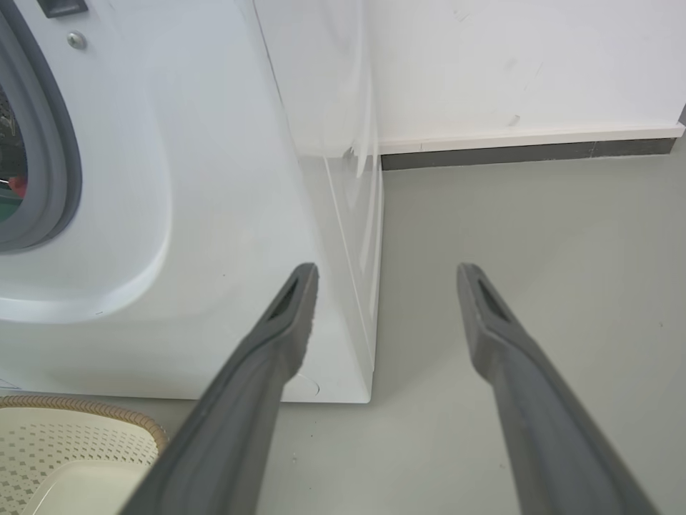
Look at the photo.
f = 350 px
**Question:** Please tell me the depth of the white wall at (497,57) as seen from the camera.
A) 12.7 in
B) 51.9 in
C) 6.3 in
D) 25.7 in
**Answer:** D) 25.7 in

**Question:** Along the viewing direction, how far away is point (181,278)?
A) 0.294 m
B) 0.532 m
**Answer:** A) 0.294 m

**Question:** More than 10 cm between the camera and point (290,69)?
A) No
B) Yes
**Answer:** B) Yes

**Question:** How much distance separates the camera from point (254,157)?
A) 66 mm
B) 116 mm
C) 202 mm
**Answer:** C) 202 mm

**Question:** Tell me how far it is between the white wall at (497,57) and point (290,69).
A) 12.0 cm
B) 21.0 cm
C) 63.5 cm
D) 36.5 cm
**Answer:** C) 63.5 cm

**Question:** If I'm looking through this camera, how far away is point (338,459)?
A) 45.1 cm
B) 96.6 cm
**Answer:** A) 45.1 cm

